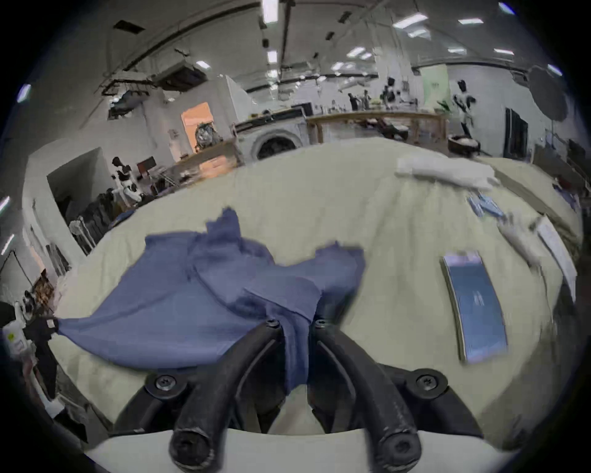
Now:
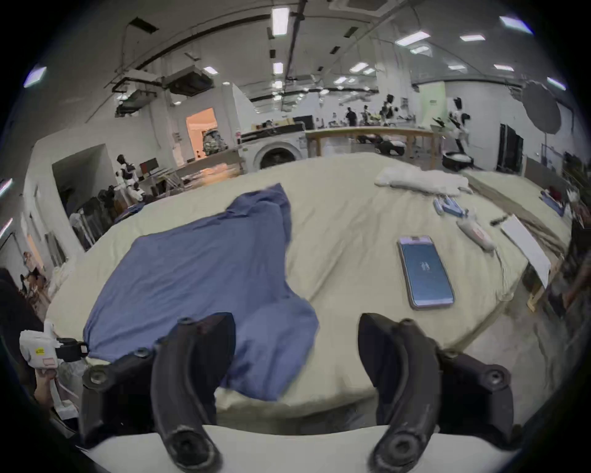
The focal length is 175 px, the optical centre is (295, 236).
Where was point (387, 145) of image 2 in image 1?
[391, 129]
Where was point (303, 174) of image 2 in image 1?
[309, 164]
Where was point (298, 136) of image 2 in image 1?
[296, 123]
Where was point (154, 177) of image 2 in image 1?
[152, 176]
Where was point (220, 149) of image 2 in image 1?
[215, 142]
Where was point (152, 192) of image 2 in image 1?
[152, 191]
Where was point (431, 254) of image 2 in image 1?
[483, 278]
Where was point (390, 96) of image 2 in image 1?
[391, 79]
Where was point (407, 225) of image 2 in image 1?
[448, 234]
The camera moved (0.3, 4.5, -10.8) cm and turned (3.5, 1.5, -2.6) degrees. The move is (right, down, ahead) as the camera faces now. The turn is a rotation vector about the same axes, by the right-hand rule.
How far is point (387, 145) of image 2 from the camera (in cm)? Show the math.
In image 1: (391, 129)
Lens distortion: too large to triangulate
Depth by eye: about 340.4 cm
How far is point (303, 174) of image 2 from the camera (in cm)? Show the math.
In image 1: (309, 164)
Lens distortion: small
Corrected for the turn = (309, 164) rotated by (-3.5, -1.5, 2.6) degrees = (307, 177)
Shift in x = 307 - 303 = 4 px, too small to triangulate
Depth by eye: about 77.5 cm
